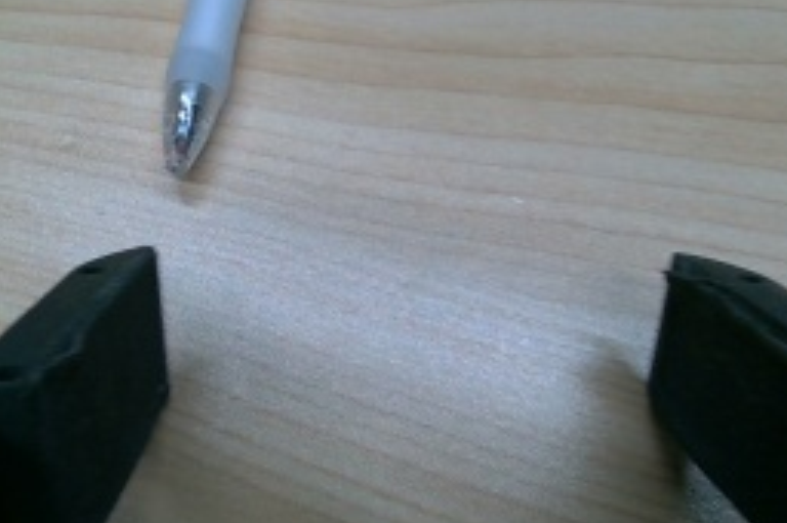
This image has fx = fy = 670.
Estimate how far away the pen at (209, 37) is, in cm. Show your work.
True size ≈ 1.1 cm
Edges: (180, 30), (237, 44)
Apparent size = √((237 - 180)² + (44 - 30)²) = 59 px
Depth = focal length · true size / apparent size = 670 · 1.1 / 59 = 12.5 cm
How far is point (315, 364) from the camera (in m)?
0.10
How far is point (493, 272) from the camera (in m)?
0.11
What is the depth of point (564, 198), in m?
0.12
